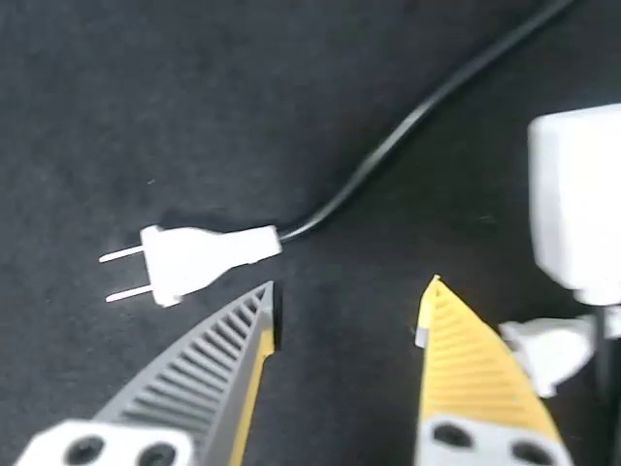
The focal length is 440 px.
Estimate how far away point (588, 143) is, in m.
0.12
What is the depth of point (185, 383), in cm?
8.9
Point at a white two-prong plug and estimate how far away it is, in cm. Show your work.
Location: (184, 257)
Edges: (190, 227), (190, 292)
Apparent size = 292 − 227 = 65 px
Physical size ≈ 2.0 cm
Distance from the camera = focal length × physical size / apparent size = 440 × 2.0 / 65 = 13.5 cm
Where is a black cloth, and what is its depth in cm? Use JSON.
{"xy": [229, 112], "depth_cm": 13.2}
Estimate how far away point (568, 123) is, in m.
0.12
